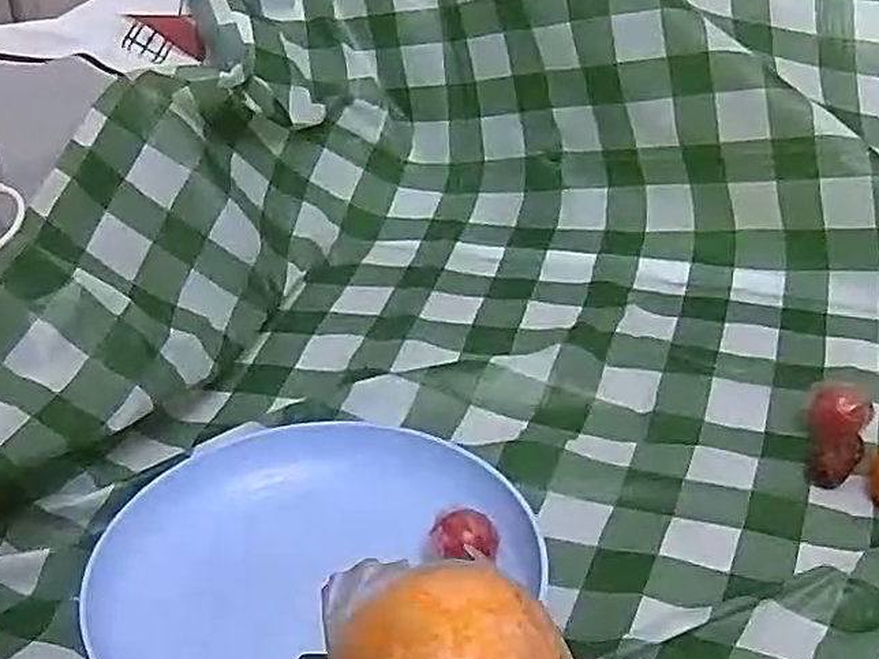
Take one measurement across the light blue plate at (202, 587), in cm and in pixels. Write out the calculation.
Physical size ≈ 20.2 cm
Edges: (85, 647), (493, 468)
Size in the image = √((493 - 85)² + (647 - 468)²) = 446 px
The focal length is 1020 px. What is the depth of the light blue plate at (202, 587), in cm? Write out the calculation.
Depth = focal length · physical size / size in the image = 1020 · 20.2 / 446 = 46.2 cm
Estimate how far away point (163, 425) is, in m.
0.54
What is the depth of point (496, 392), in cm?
55.8
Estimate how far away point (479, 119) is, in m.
0.72
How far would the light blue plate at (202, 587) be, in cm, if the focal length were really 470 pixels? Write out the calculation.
Depth = focal length · physical size / size in the image = 470 · 20.2 / 446 = 21.3 cm
